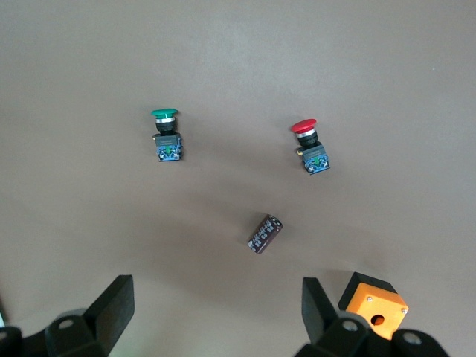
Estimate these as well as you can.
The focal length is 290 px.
- Relative to the gripper, how far over to the left or right is the red button at pixel (305, 126)?
- Right: 10.8 cm.
- The red button at pixel (305, 126) — depth?
- 41.5 cm.
